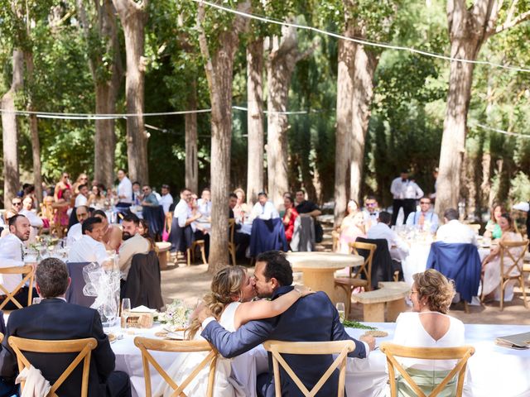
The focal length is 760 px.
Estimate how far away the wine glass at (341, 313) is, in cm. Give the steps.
Edges: (338, 302), (344, 321)
Real size ≈ 12.8 cm
Apparent size = √((344 − 338)² + (321 − 302)²) = 20 px
Distance from the camera = focal length × real size ÷ apparent size = 760 × 12.8 ÷ 20 = 486.4 cm
